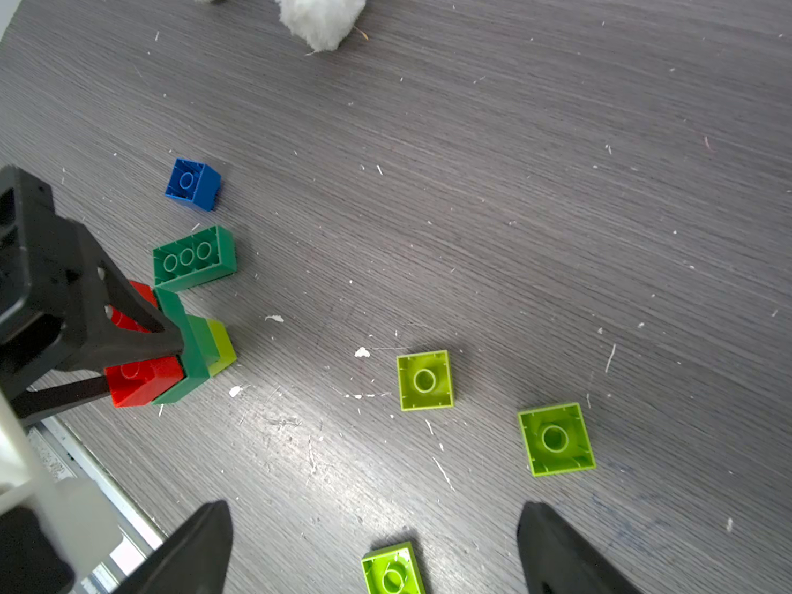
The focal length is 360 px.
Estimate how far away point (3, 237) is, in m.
0.131
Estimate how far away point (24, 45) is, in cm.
43.0
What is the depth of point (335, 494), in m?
0.246
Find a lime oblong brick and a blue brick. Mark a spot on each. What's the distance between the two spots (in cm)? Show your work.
Lime oblong brick: pixel (391, 573), depth: about 22.1 cm
Blue brick: pixel (194, 181), depth: about 29.9 cm
Offset in the image plane: about 29.8 cm
Depth offset = 29.9 - 22.1 = 7.8 cm
Straight-line distance = sqrt(offset in the image plane^2 + depth offset^2) = sqrt(29.8^2 + 7.8^2) = 30.8 cm
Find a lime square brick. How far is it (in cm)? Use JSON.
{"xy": [559, 451], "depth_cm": 19.2}
